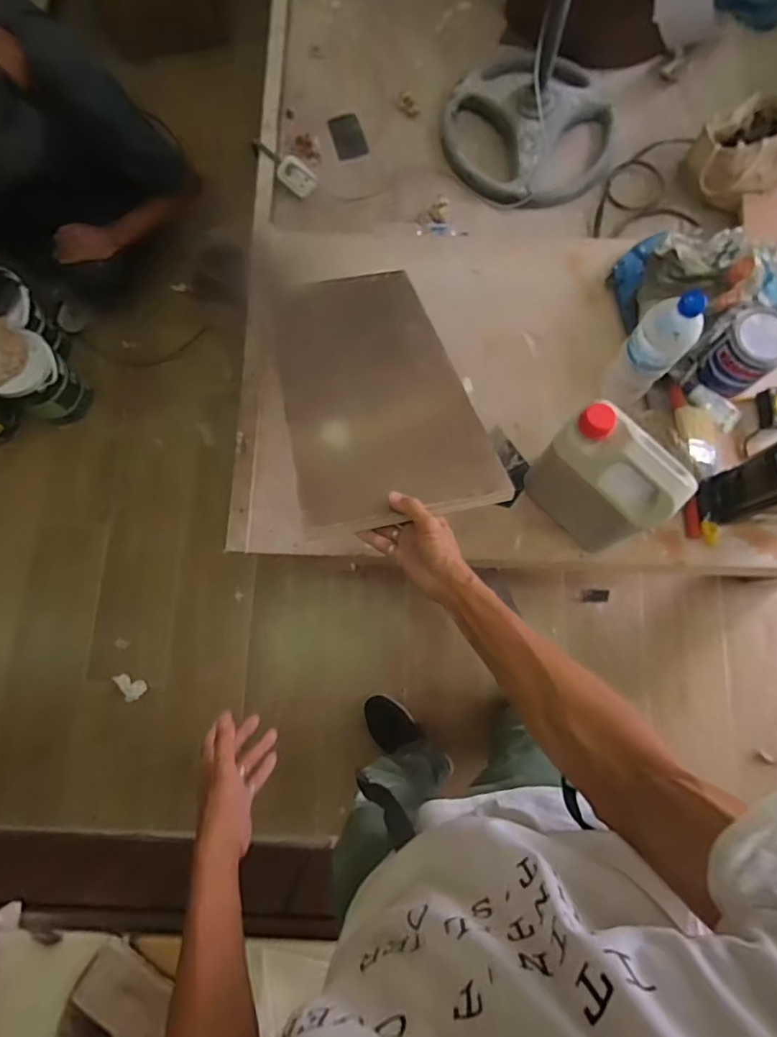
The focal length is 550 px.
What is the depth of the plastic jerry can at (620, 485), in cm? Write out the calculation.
Opposite edges: (565, 424), (669, 520)
Real size ≈ 20.7 cm
Size in the image = √((669 - 565)² + (520 - 424)²) = 142 px
Distance = focal length × real size / size in the image = 550 × 20.7 / 142 = 80.2 cm
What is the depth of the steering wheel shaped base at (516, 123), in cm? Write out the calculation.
Opposite edges: (439, 132), (613, 132)
Real size ≈ 39.8 cm
Size in the image = 613 - 439 = 174 px
Distance = focal length × real size / size in the image = 550 × 39.8 / 174 = 125.8 cm
